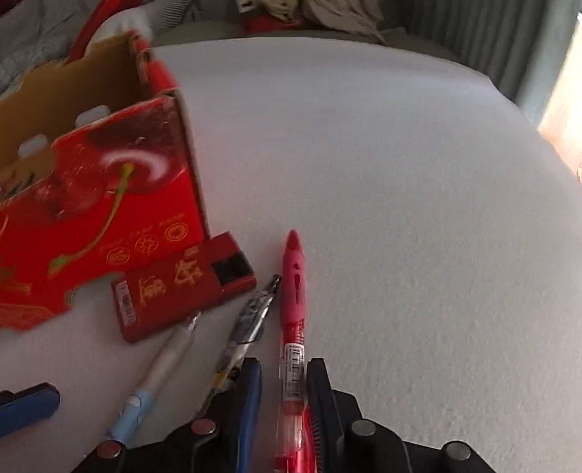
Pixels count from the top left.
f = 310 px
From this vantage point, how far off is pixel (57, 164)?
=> 8.8 cm
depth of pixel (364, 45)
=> 45.9 cm
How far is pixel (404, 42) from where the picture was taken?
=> 83.2 cm
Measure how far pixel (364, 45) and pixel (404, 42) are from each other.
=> 54.4 cm
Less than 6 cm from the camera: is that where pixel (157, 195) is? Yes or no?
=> No
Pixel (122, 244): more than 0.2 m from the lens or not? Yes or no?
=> No
